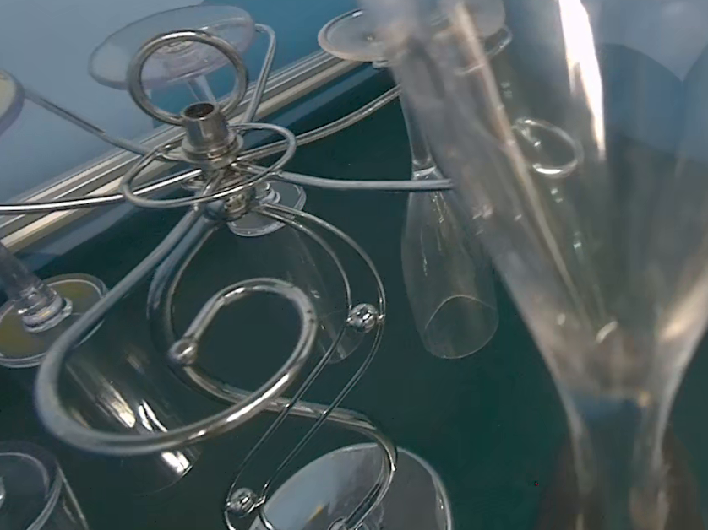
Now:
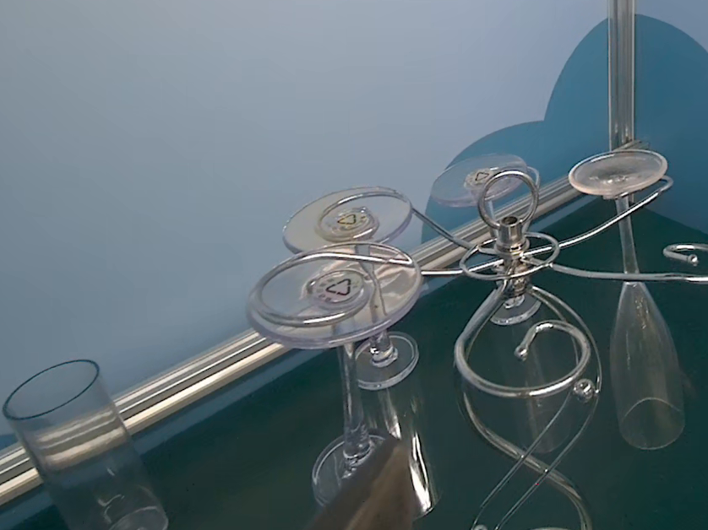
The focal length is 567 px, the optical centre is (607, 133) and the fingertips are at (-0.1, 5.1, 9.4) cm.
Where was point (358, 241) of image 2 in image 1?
out of view
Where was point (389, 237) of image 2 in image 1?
out of view
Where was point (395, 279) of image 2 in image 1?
out of view
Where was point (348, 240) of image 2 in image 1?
out of view
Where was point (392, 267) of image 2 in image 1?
out of view
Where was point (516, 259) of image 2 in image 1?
[222, 168]
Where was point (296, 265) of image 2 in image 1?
out of view
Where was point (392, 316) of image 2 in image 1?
out of view
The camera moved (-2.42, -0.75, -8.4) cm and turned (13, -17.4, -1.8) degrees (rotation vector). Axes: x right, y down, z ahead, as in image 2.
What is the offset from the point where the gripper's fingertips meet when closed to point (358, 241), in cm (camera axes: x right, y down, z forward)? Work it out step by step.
Match in image 1: out of view, so can't triangulate
Depth: about 31.1 cm
Right of the camera: about -13.6 cm
Down from the camera: about 5.5 cm
From the fingertips = (right, down, depth) - fingertips = (-13.6, 5.5, 31.1) - (-0.1, 5.1, 9.4) = (-13.5, 0.4, 21.7) cm
Between the fingers? no
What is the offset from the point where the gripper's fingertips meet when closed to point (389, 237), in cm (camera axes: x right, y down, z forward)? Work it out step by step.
Match in image 1: out of view, so can't triangulate
Depth: about 31.8 cm
Right of the camera: about -12.2 cm
Down from the camera: about 5.4 cm
From the fingertips = (right, down, depth) - fingertips = (-12.2, 5.4, 31.8) - (-0.1, 5.1, 9.4) = (-12.1, 0.3, 22.4) cm
Between the fingers? no
